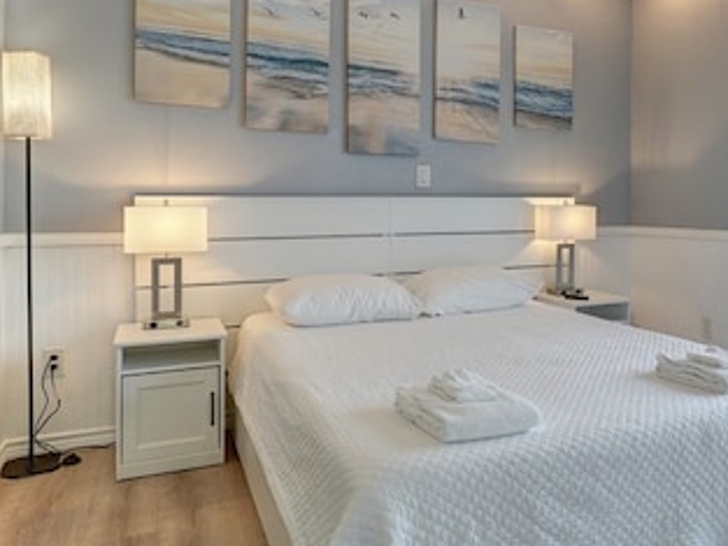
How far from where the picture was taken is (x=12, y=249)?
9.89ft

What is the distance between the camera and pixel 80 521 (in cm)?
251

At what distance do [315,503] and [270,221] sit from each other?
1.91m

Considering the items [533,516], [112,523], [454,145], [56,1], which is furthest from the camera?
[454,145]

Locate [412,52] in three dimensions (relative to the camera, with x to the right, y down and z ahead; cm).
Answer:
(29, -127, 336)

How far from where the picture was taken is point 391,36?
10.9 feet

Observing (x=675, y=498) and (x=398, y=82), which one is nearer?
(x=675, y=498)

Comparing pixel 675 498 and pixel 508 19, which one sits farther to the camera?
pixel 508 19

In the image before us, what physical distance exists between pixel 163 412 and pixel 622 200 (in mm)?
2994

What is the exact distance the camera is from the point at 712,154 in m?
3.25

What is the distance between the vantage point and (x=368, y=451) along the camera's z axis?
4.71ft

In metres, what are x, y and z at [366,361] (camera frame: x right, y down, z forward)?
(0.03, 0.29, 2.20)

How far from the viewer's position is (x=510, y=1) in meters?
3.53

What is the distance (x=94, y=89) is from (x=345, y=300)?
155cm

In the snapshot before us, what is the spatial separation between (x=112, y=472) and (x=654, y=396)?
2.26 meters

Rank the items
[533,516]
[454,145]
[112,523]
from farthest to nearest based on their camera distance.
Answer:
[454,145] → [112,523] → [533,516]

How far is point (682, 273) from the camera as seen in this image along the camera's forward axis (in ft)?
11.7

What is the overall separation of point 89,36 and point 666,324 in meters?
3.58

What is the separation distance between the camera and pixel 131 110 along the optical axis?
3.08m

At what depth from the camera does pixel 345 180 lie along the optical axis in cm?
339

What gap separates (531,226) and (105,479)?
248 cm

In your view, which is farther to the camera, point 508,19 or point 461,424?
point 508,19

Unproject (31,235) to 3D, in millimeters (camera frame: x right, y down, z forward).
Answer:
(-1410, -195, 2951)
